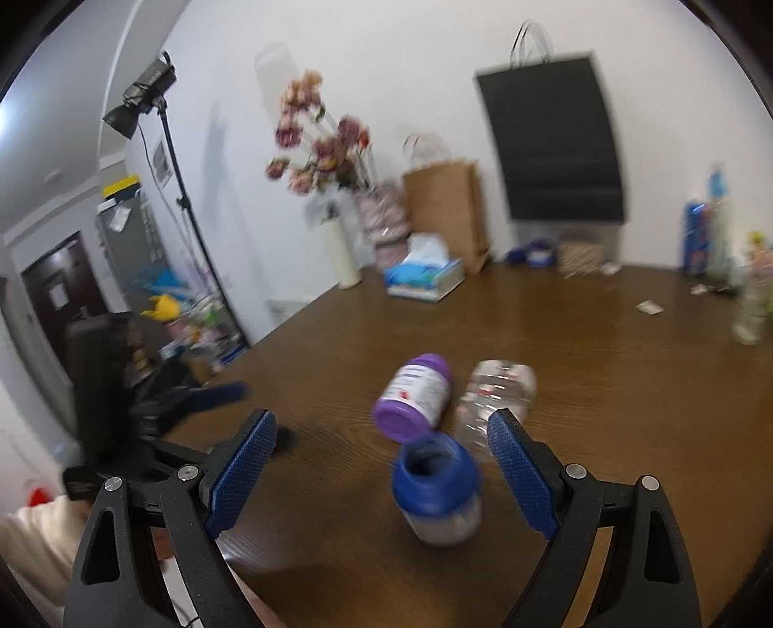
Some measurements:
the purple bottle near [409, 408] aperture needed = 6.4 cm
